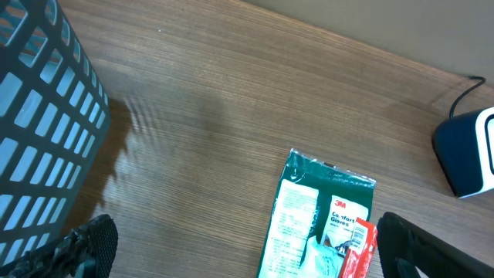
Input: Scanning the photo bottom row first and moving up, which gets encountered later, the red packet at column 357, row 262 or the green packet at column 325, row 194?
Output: the green packet
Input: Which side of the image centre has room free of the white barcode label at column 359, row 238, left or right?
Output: left
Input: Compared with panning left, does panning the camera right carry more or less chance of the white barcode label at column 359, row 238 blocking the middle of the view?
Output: more
